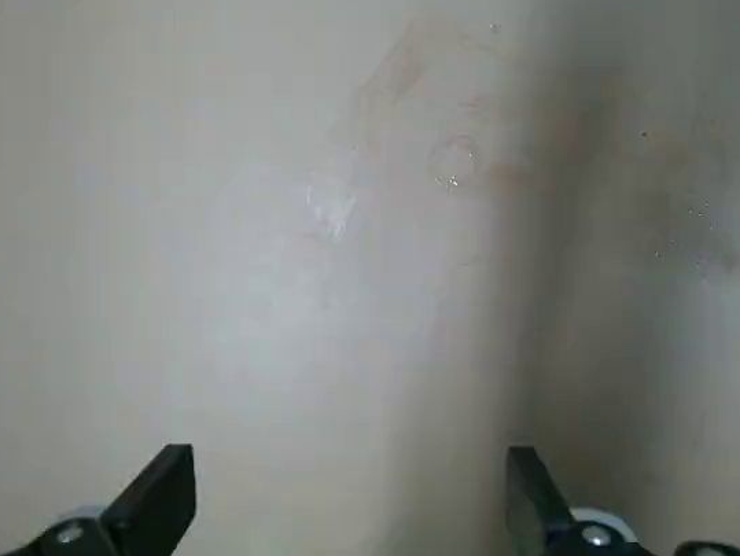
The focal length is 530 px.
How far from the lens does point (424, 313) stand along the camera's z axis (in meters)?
0.60

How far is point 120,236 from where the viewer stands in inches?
24.29

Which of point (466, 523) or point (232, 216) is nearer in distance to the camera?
point (232, 216)

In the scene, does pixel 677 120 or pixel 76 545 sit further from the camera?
pixel 677 120

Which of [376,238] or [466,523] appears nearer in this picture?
[376,238]

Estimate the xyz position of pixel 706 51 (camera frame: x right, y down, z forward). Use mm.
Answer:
(337, -227, 523)

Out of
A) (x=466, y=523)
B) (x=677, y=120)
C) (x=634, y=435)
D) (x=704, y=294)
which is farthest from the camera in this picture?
(x=466, y=523)

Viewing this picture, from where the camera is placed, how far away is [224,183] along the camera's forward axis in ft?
1.95

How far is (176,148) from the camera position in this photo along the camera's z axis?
1.936ft

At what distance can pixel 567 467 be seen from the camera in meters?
0.63

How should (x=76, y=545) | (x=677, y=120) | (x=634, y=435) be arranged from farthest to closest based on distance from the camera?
(x=634, y=435) > (x=677, y=120) > (x=76, y=545)

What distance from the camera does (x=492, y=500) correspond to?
0.65 m

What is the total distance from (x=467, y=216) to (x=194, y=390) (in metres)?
0.39

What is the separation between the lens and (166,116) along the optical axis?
583 millimetres

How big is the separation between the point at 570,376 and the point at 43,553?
1.942ft

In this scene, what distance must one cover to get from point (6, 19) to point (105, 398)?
43.9 cm

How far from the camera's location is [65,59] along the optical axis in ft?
1.90

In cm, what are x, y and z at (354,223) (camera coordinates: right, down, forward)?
(-1.6, -6.1, 59.0)

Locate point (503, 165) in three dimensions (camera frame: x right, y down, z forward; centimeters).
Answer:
(14.2, -12.0, 56.4)

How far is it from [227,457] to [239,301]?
0.670ft

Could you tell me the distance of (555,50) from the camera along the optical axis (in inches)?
21.06

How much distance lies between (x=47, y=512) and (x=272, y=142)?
0.57 metres

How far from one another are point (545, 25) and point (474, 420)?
439 millimetres
